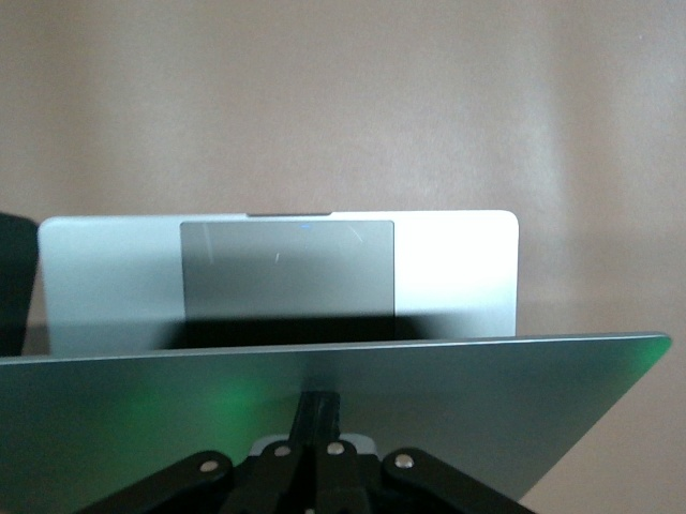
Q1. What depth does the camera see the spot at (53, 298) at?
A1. 25.9 cm

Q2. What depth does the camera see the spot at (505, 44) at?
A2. 27.2 cm

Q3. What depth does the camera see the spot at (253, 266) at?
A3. 26.7 cm

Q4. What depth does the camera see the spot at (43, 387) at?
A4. 14.3 cm

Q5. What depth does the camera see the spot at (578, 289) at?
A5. 29.1 cm

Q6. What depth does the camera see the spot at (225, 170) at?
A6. 26.6 cm

